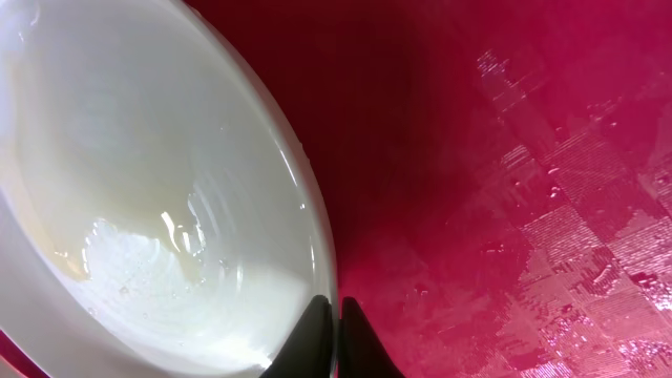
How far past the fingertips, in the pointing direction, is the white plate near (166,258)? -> About 1.5 in
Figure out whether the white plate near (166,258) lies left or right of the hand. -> Left
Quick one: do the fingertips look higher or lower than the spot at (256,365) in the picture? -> Higher
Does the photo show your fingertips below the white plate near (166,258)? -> Yes
